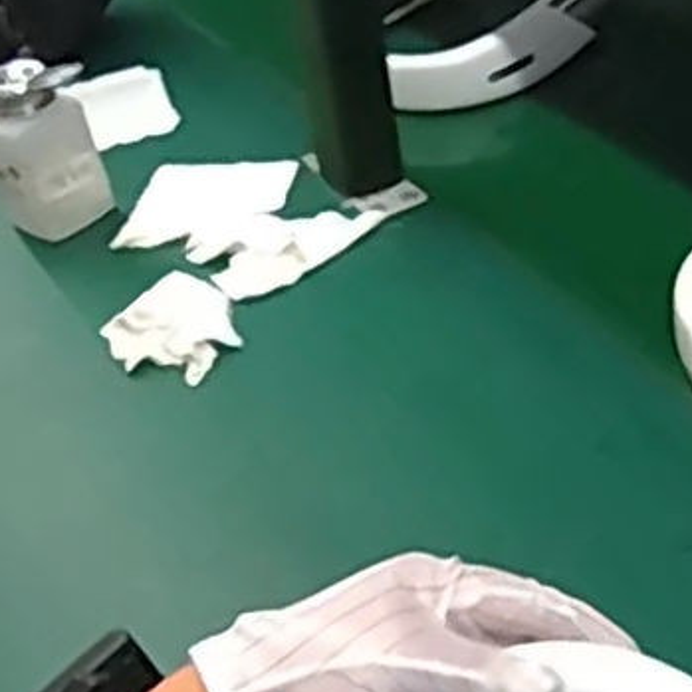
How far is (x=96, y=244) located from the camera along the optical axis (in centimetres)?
81.3

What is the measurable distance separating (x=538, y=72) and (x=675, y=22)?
1.271 ft

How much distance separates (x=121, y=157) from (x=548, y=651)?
1.836 feet

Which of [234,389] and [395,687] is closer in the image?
[395,687]

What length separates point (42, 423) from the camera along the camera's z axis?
69.1cm

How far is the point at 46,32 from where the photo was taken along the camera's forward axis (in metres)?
0.97

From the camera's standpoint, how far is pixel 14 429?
2.272 feet

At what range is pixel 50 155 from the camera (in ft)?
2.58

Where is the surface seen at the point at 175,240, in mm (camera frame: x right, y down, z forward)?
(-103, -65, 784)

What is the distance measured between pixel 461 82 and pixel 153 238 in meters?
0.24

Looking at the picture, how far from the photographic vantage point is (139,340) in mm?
700

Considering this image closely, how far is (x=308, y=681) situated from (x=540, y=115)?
573 millimetres

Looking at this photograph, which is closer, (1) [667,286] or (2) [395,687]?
(2) [395,687]

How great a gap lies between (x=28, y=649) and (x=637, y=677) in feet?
0.99

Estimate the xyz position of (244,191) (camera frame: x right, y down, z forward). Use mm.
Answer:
(-64, -99, 811)

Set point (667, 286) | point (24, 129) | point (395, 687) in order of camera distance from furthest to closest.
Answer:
point (24, 129) → point (667, 286) → point (395, 687)

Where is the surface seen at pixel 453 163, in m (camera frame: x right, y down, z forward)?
(0.078, -0.134, 0.909)

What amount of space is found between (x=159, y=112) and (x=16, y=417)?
369 millimetres

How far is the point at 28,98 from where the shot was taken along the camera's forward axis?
77.2cm

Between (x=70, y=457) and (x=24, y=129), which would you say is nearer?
(x=70, y=457)

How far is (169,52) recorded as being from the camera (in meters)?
1.04

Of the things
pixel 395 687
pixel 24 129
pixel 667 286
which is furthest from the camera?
pixel 24 129

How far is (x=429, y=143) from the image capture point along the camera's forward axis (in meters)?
0.90
